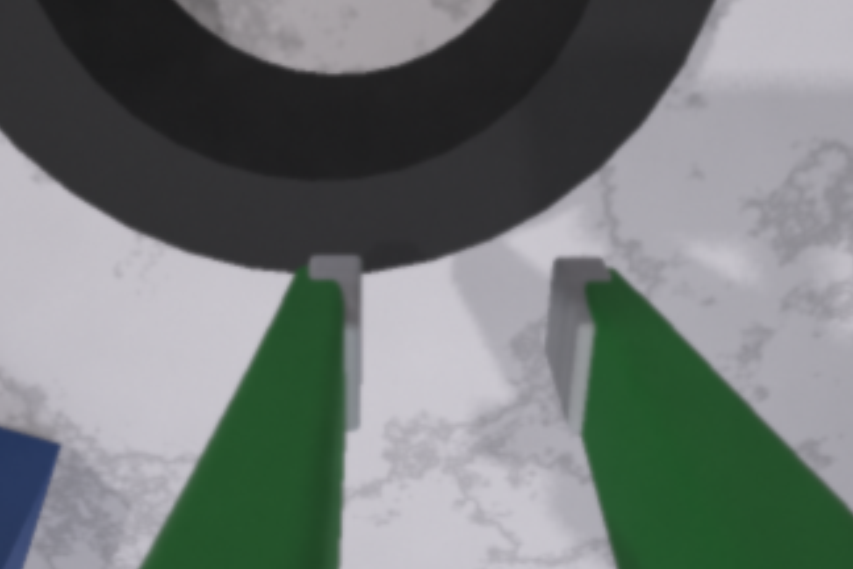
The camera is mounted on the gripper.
Does reaching the roll of tape at (235, 122) mean moving the hand left or right? Tell me briefly.
My answer: left.
If the end effector should aim straight at the surface at (609, 127), what in-plane move is needed? Reply in plain English.
0.023 m right and 0.017 m up to line up with the surface at (609, 127).
I need the approach-axis distance from the fingertips to the roll of tape at (235, 122). Tell me briefly.
Something like 0.036 m.
What's the approach distance from the fingertips to the surface at (609, 127)? Tell me briefly.
Estimated 0.019 m.
